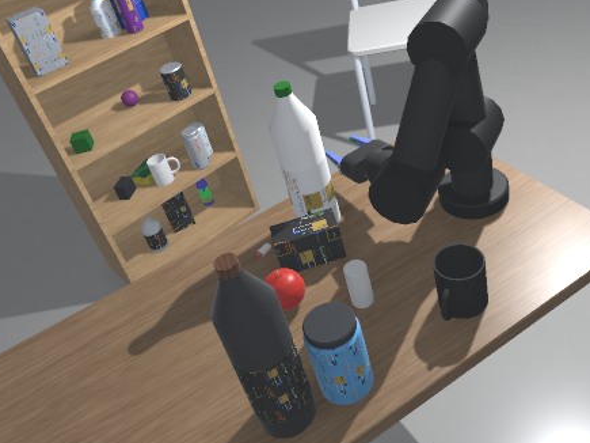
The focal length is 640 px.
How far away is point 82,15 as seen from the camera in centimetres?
201.6

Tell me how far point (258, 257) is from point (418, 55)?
49.1cm

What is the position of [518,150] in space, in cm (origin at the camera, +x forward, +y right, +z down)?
(237.8, 85.9, -27.2)

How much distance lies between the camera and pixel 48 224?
2757 millimetres

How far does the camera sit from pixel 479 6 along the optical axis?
1.012m

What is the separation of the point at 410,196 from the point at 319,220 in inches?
7.69

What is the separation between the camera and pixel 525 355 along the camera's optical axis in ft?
5.587

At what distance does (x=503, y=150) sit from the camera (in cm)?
240.0

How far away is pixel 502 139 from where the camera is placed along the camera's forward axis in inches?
96.64

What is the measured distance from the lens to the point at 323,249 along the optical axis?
1166 mm

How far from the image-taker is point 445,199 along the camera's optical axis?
119.2 centimetres

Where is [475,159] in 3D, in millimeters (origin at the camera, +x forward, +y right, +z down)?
(1092, 316, -108)

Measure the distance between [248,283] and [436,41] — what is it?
1.614 feet

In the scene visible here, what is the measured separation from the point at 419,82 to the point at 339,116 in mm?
1875

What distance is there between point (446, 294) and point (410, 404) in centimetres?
16.9

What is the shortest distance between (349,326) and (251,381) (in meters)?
0.147

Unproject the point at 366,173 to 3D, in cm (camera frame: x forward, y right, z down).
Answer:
(116.7, 13.3, -8.9)

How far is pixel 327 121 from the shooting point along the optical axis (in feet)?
9.411
